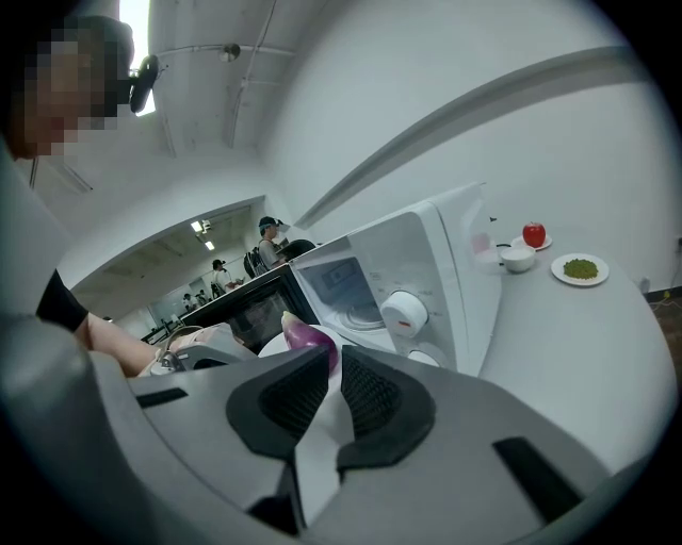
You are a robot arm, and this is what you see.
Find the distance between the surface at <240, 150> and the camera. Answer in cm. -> 217.8
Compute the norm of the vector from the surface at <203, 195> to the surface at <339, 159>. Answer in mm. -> 2088
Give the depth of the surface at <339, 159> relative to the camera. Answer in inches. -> 52.8
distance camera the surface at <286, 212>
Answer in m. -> 2.563
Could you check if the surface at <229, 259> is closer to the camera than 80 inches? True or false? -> False
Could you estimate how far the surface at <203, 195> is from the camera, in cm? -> 186.1
